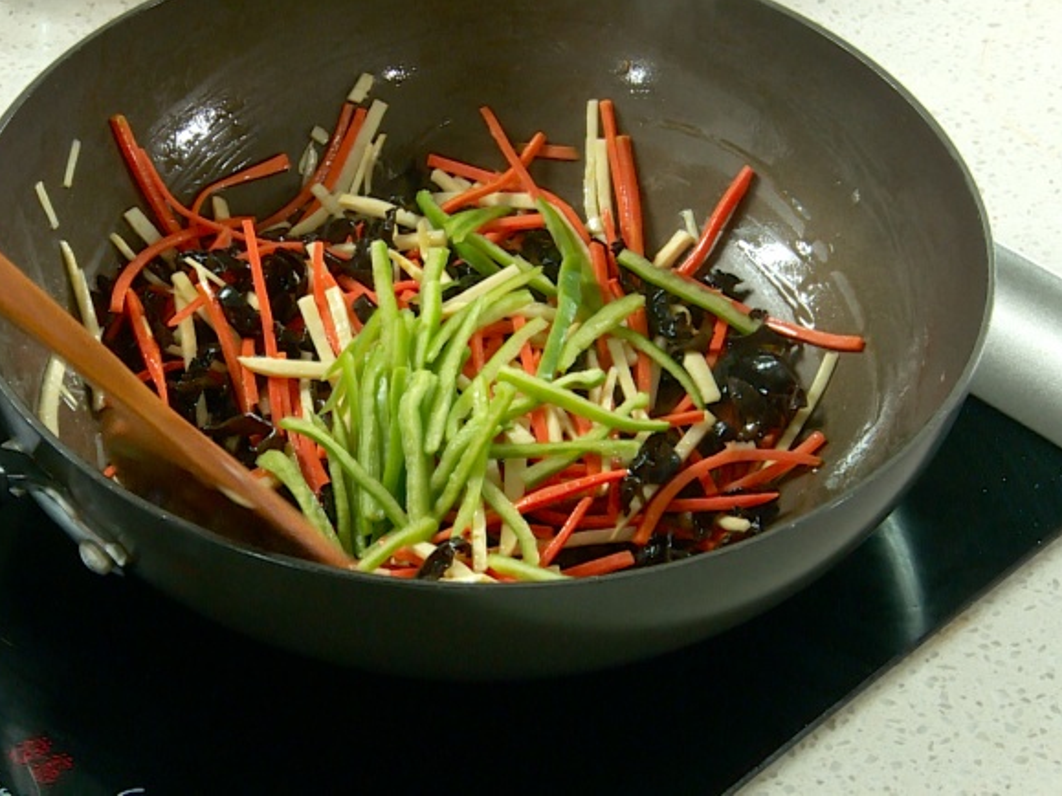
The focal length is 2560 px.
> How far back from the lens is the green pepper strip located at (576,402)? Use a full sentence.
Seen from the camera, the green pepper strip located at (576,402) lies at a depth of 82.9 cm.
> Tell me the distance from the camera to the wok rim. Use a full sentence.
Measured from the camera, the wok rim is 69.0 cm away.
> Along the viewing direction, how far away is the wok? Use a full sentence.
From the viewpoint of this photo, the wok is 95.9 cm away.
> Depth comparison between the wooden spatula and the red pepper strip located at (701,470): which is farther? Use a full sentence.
Ranking the wooden spatula and the red pepper strip located at (701,470) by depth, the farther comes out as the red pepper strip.
